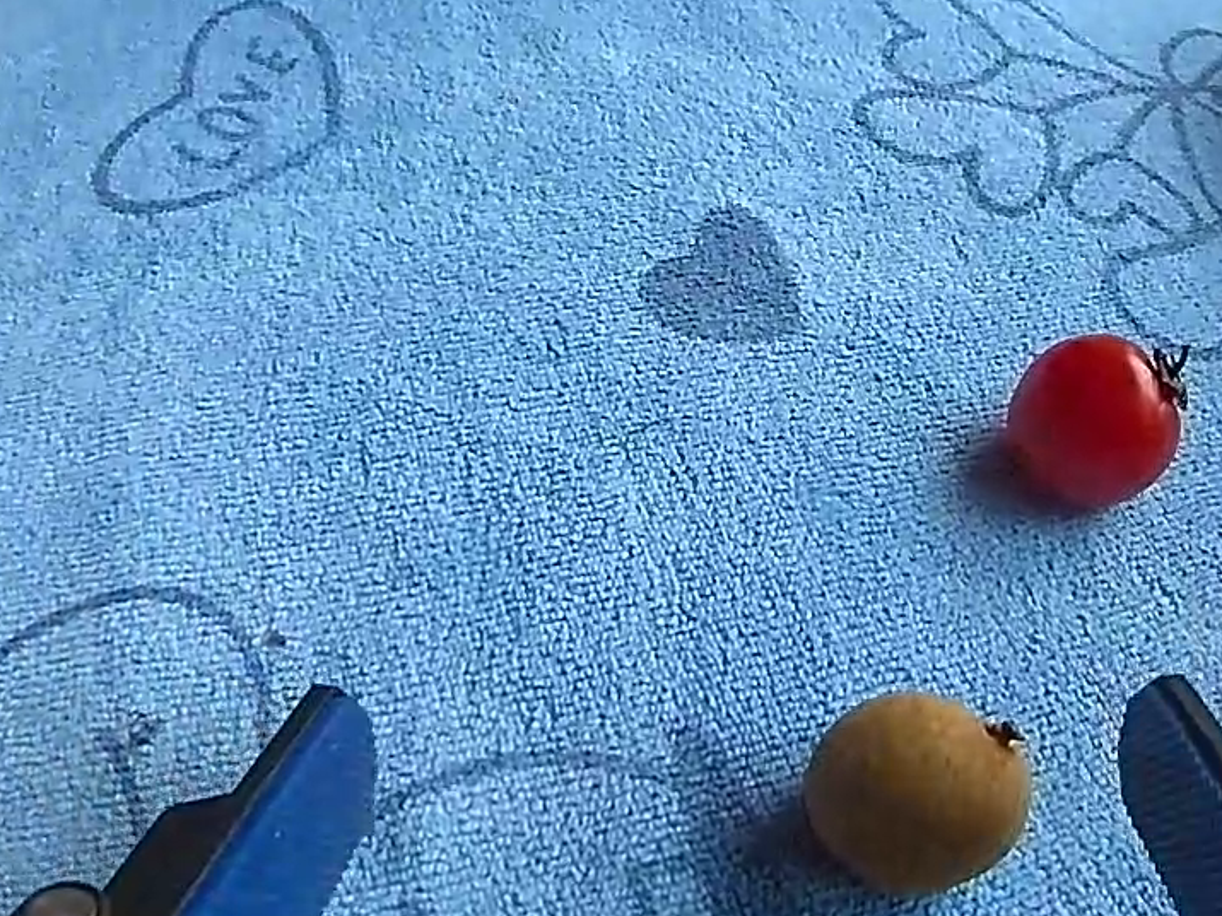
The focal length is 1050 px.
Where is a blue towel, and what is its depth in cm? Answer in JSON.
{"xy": [477, 245], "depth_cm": 19.8}
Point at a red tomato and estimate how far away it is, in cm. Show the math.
Position in the image: (1094, 422)
Edges: (1075, 507), (1112, 335)
Apparent size = sqrt((1112 - 1075)**2 + (507 - 335)**2) = 176 px
Real size ~ 2.9 cm
Depth = focal length * real size / apparent size = 1050 * 2.9 / 176 = 17.3 cm
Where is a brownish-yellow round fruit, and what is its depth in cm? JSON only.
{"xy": [913, 785], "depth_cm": 11.8}
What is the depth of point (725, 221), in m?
0.212
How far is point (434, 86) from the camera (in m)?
0.231
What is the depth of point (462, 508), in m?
0.159
